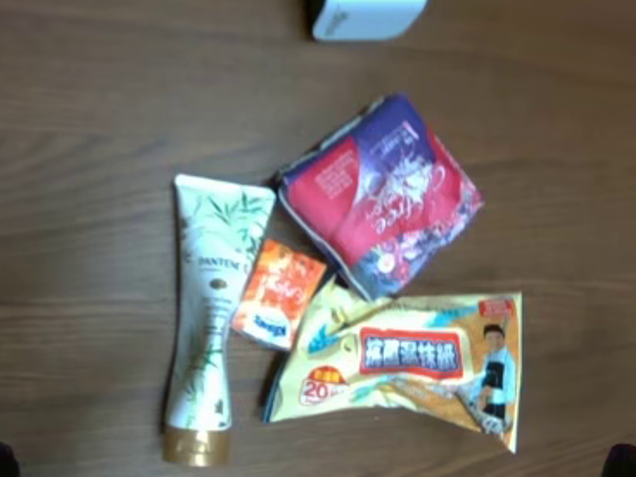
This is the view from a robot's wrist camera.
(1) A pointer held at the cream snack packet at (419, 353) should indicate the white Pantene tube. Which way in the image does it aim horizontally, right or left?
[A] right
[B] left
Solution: B
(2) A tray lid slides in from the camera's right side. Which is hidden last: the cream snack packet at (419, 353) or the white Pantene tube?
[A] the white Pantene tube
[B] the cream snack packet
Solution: A
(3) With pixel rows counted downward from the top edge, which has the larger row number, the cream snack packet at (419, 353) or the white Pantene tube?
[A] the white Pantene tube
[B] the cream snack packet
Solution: B
